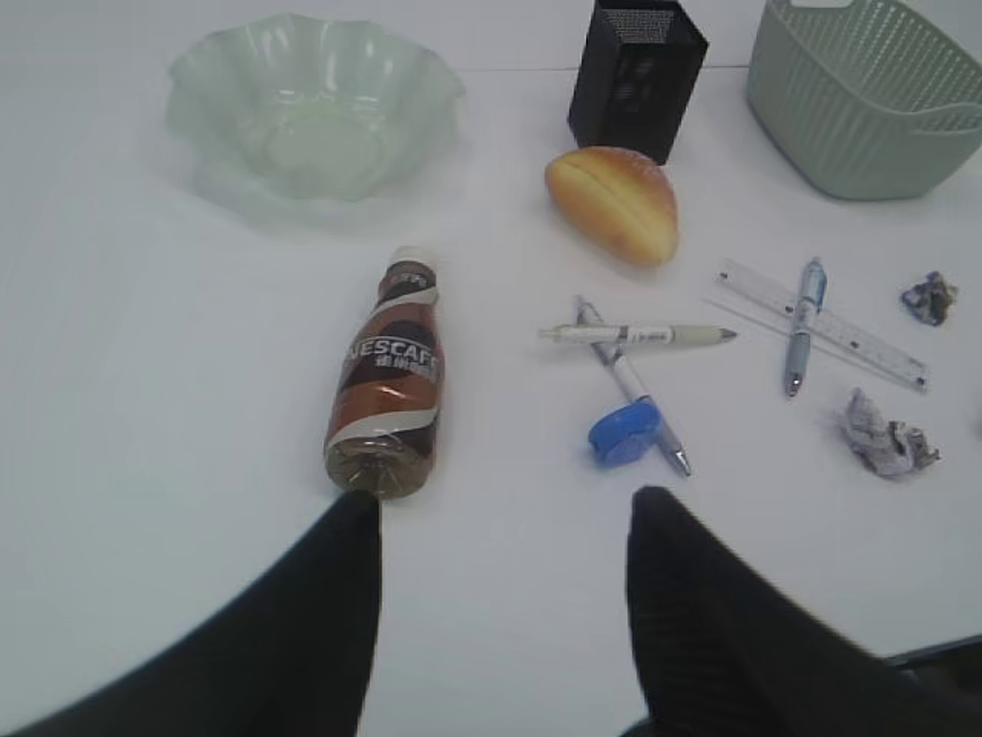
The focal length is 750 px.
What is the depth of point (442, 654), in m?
0.36
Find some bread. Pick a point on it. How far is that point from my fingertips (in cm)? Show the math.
Where the fingertips would meet: at (505, 542), depth ≈ 12.0 cm
Bread: at (611, 192), depth ≈ 53.3 cm
Ahead = object depth − fingertip depth = 53.3 − 12.0 = 41.3 cm
Right of the fingertips ≈ 8.2 cm
Down from the fingertips ≈ -13.8 cm
Distance = √(ahead² + right² + down²) = √(41.3² + 8.2² + (-13.8)²) = 44.3 cm
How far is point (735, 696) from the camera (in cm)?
7.5
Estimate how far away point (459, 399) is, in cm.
46.2
